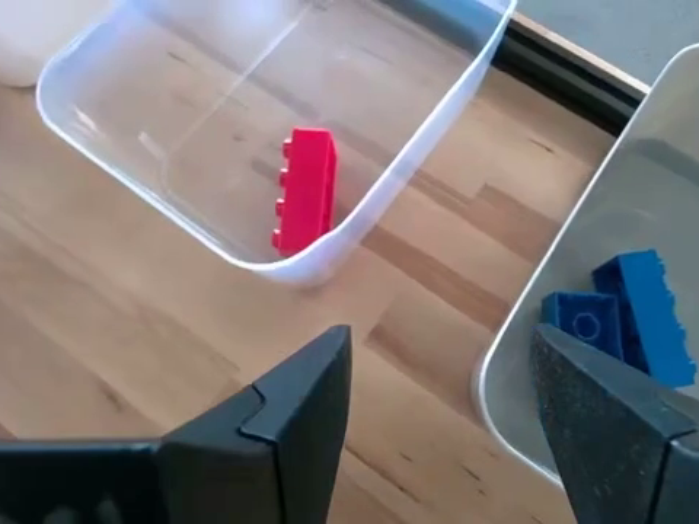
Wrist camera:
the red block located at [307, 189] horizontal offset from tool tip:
left: 5.6 cm
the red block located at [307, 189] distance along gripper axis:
13.4 cm
